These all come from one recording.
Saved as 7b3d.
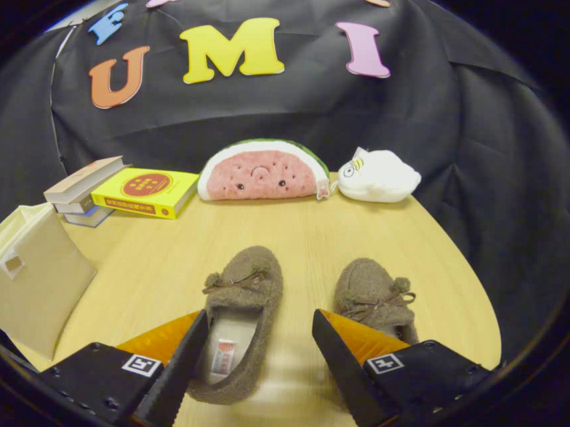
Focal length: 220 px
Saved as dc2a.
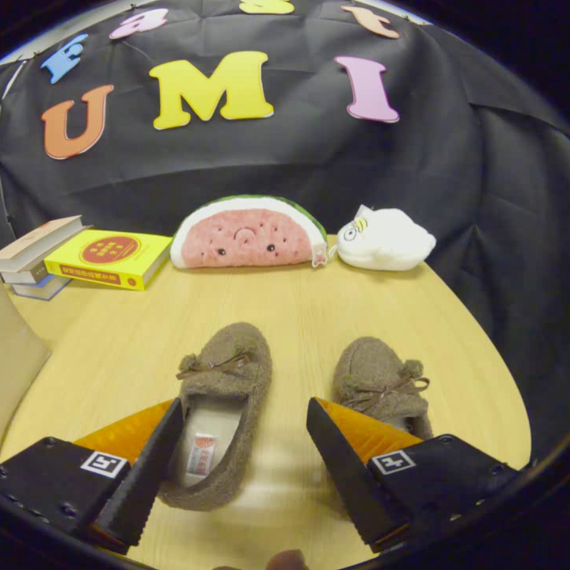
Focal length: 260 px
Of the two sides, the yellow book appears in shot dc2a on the left.
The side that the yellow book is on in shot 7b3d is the left.
